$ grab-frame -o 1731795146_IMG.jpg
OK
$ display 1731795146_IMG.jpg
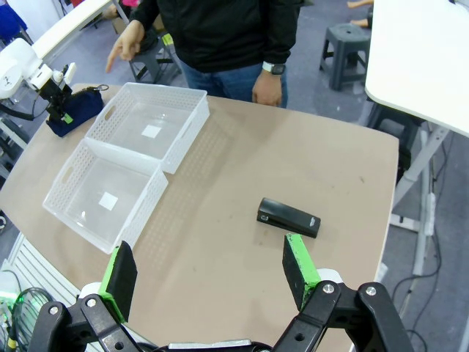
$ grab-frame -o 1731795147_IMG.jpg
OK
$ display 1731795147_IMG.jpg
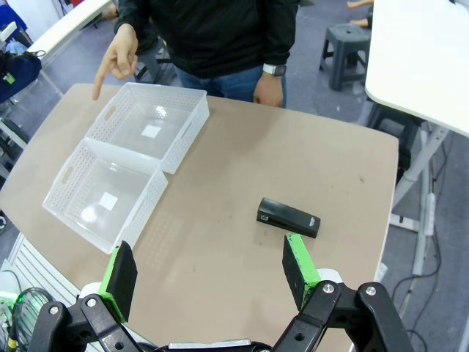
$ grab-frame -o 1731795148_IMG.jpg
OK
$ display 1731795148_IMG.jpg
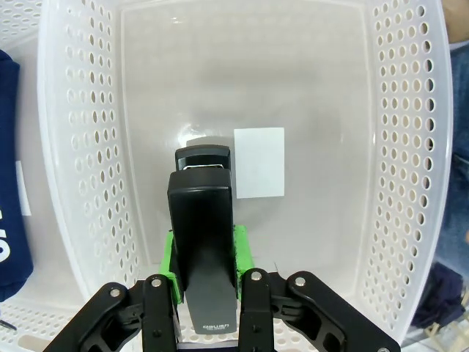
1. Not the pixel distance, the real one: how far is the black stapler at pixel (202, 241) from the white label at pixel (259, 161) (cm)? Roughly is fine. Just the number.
9
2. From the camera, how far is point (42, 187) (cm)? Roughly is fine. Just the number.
18
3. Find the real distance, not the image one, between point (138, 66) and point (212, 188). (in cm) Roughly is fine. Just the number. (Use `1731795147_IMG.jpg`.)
207
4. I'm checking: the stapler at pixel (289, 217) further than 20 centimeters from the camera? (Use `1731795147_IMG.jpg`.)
yes
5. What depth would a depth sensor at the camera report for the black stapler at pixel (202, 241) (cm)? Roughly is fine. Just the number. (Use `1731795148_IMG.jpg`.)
12
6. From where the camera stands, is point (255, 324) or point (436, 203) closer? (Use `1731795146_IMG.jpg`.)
point (255, 324)
